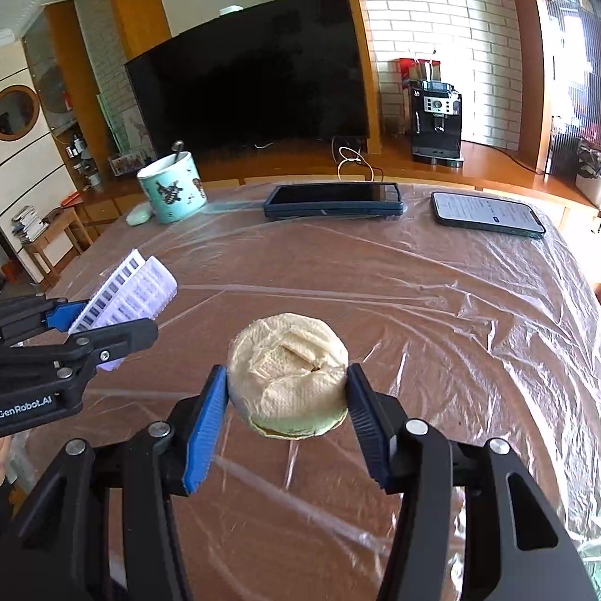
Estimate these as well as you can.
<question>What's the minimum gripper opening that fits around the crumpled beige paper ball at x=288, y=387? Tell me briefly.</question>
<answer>Somewhere near 48 millimetres.</answer>
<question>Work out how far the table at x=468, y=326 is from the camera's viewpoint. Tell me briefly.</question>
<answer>187 millimetres.</answer>
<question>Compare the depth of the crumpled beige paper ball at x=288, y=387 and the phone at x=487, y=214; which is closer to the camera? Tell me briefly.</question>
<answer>The crumpled beige paper ball, by the look of it.</answer>
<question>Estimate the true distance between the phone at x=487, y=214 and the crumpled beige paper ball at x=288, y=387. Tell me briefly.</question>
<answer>307 millimetres or so.</answer>
